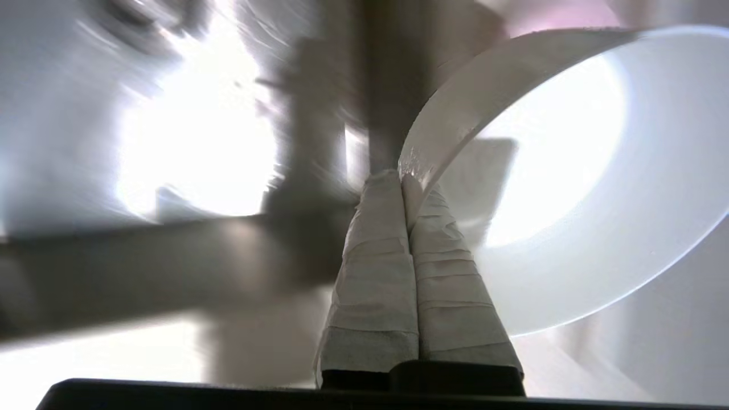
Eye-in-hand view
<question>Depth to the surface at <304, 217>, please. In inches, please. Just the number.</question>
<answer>19.8</answer>
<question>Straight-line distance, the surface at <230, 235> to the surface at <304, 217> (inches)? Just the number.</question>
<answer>3.9</answer>
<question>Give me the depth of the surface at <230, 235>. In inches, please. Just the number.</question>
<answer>18.7</answer>
